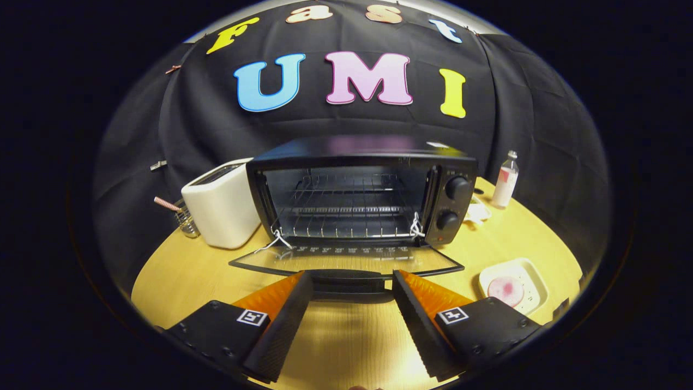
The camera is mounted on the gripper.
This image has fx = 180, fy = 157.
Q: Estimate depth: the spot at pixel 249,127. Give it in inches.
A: 24.6 inches.
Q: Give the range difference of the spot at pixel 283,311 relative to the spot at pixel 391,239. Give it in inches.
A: -8.3 inches.
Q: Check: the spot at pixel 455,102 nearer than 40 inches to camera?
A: Yes.
